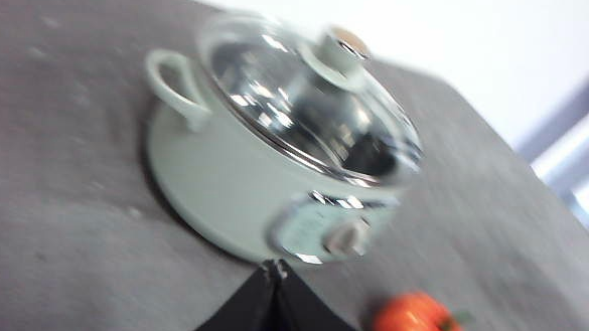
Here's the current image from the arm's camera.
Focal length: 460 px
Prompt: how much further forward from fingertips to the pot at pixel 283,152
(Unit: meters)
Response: About 0.203 m

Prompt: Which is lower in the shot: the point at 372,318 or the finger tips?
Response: The point at 372,318

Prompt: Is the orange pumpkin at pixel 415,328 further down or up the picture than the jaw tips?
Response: Down

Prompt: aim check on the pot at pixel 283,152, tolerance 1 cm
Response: No

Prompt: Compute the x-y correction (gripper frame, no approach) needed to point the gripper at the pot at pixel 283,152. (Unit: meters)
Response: 0.007 m right, then 0.024 m down

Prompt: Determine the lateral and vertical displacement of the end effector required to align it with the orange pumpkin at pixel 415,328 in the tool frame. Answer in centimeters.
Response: 12.4 cm right, then 19.0 cm down

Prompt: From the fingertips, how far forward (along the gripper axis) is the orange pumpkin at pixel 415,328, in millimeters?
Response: About 218 mm

